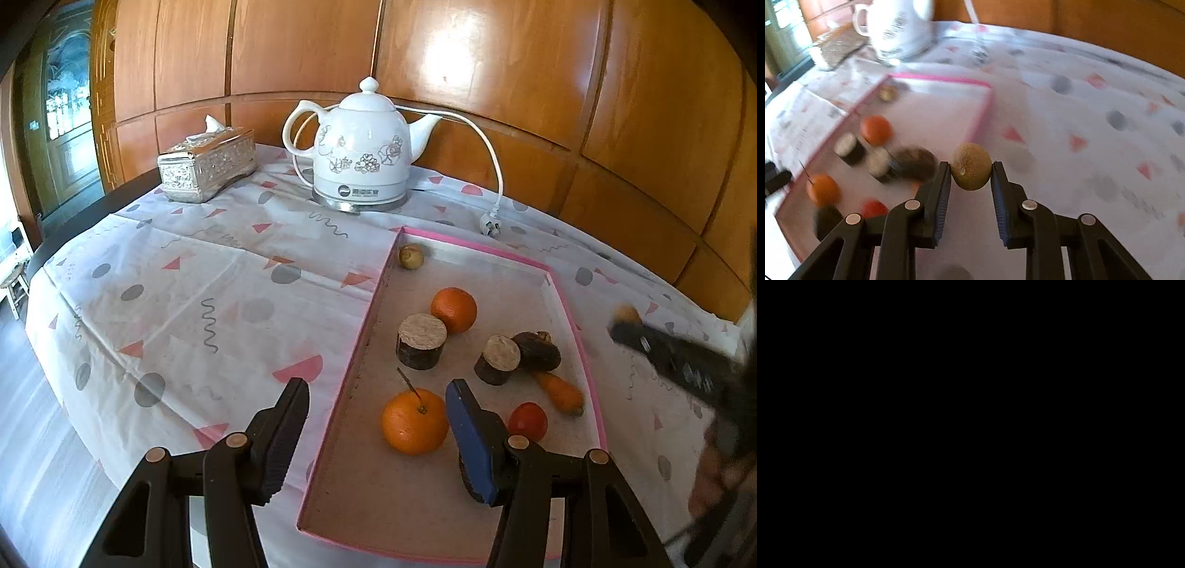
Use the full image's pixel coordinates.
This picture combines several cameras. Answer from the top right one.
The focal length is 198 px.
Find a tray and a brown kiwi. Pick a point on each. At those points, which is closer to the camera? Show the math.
Tray: pixel (982, 111), depth ≈ 22.2 cm
Brown kiwi: pixel (971, 166), depth ≈ 10.7 cm
Comparison: 10.7 < 22.2
Closer: brown kiwi
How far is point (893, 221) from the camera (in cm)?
6.4
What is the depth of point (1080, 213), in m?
0.150
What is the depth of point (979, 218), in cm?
16.1
